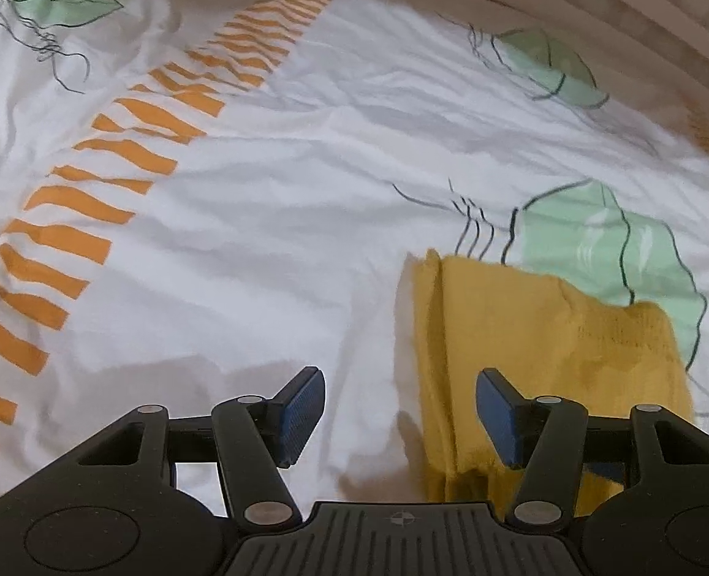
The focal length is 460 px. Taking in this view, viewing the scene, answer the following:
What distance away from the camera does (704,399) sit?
0.299 meters

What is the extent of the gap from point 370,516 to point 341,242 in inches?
9.77

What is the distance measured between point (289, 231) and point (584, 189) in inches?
12.51

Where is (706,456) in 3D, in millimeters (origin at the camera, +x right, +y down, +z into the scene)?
(66, 34, 64)

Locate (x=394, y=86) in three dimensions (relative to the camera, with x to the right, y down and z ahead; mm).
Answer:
(42, -229, 481)

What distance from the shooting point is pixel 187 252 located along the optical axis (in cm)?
26.4

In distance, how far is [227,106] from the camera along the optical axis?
1.160 feet

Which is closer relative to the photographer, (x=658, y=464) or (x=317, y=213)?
(x=658, y=464)

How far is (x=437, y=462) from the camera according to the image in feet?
0.714

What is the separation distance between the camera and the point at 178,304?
24.2 centimetres

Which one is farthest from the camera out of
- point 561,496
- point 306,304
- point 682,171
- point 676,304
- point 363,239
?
point 682,171

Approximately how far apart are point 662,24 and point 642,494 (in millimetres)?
1188

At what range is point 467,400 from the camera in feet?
0.799

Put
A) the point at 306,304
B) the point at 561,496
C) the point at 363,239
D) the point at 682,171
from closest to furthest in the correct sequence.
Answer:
the point at 561,496 → the point at 306,304 → the point at 363,239 → the point at 682,171

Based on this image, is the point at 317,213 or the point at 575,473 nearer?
the point at 575,473

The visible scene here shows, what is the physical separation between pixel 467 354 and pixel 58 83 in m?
0.401

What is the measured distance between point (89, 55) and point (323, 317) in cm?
34.1

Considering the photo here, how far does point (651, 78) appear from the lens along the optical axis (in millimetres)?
794

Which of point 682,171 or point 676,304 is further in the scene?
point 682,171

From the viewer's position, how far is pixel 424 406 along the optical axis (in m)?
0.241

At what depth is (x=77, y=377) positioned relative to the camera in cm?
19.9

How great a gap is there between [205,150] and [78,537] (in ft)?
1.028

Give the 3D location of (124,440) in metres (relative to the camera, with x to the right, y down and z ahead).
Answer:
(-0.050, 0.032, 0.085)
